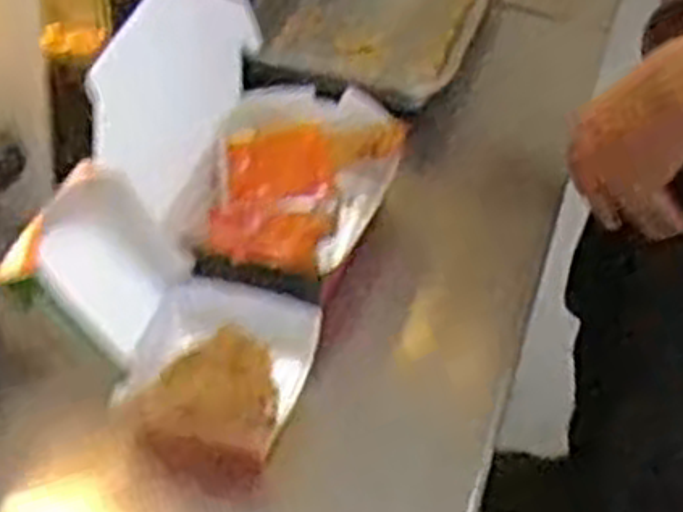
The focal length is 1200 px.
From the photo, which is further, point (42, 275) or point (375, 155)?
point (375, 155)

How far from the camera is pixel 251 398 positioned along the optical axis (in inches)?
31.77

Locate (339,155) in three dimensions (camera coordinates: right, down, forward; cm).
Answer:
(-0.1, -7.9, 95.2)

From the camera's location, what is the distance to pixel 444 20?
3.774 ft

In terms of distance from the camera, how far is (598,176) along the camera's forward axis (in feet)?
2.890

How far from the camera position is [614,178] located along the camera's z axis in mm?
869

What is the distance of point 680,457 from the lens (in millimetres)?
1516

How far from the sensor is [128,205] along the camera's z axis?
774mm

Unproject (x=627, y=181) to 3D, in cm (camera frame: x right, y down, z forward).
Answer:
(20.6, -5.3, 86.2)

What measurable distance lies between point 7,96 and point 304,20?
12.43 inches

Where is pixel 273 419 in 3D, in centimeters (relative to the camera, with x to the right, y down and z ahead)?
(-4.6, 11.0, 80.8)

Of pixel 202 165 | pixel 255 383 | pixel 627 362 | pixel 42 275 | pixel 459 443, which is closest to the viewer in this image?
pixel 42 275

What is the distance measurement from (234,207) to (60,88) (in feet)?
0.506

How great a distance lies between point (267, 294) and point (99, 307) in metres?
0.129

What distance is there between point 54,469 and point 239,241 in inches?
8.22

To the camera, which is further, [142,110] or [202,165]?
[202,165]

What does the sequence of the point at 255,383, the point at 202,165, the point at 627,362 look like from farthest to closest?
the point at 627,362
the point at 202,165
the point at 255,383

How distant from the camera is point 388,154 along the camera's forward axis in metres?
0.964

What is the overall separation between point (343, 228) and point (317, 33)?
26.3 centimetres

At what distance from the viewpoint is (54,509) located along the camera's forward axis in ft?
2.865

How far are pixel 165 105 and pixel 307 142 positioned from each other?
0.425 feet

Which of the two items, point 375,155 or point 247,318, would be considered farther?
point 375,155

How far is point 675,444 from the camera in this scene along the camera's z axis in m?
1.515
